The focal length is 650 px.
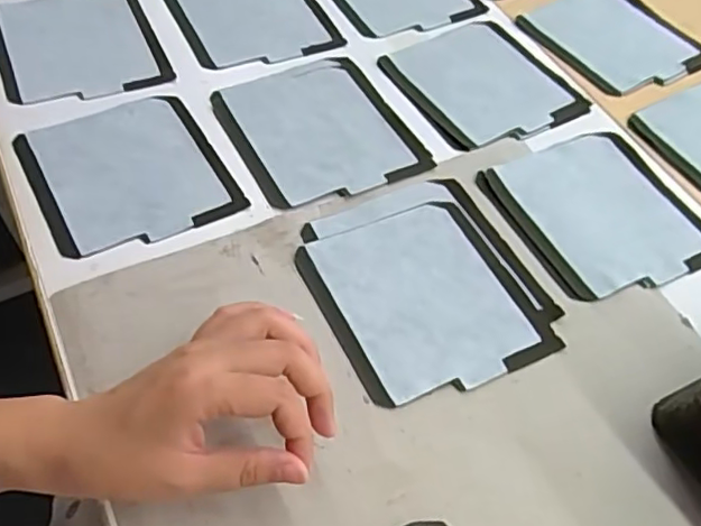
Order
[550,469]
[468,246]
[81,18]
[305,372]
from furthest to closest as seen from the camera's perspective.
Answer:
[81,18] > [468,246] > [550,469] > [305,372]

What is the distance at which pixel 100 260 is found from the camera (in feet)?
1.379

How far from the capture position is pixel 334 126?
513 millimetres

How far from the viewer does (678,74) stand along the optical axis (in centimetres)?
57.8

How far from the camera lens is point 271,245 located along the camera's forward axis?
442mm

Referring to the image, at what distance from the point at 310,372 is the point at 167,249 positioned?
15.4 cm

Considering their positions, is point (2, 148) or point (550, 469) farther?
point (2, 148)

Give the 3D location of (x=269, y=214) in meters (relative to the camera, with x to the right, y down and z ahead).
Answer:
(-0.057, -0.034, 0.457)

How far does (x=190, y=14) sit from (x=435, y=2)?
0.225m

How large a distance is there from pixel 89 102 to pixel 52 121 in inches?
1.25

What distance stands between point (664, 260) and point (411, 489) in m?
0.246

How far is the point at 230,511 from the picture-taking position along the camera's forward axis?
0.345m

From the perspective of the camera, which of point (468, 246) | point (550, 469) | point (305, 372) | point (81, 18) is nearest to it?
point (305, 372)

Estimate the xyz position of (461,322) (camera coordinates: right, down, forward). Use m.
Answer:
(0.071, 0.038, 0.421)

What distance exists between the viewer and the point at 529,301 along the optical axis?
0.437 m

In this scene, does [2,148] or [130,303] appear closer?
[130,303]

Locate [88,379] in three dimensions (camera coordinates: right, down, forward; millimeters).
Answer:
(-156, 69, 385)

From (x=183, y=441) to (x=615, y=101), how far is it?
44.5cm

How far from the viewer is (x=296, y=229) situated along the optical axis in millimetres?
450

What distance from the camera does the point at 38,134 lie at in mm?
475

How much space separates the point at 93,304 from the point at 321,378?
0.530 ft

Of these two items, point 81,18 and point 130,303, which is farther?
point 81,18

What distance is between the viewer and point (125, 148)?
47.8cm
